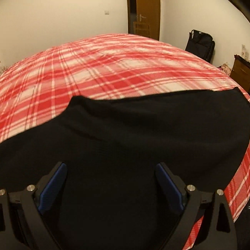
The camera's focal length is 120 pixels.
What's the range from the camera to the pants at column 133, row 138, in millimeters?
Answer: 135 mm
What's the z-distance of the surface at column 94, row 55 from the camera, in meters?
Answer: 0.391 m
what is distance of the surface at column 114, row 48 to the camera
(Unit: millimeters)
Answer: 465 mm
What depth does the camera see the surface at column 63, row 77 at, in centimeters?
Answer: 26.5 cm
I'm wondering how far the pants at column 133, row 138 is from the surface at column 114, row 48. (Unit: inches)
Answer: 19.7 in
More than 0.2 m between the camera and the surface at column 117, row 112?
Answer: no
